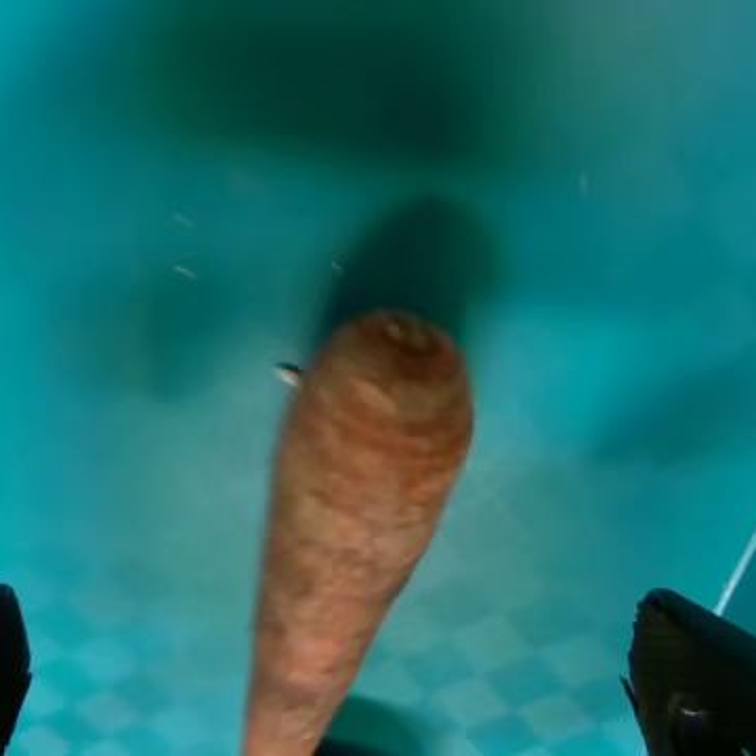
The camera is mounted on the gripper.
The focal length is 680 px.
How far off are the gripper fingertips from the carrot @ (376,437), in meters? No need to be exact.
~0.03 meters.
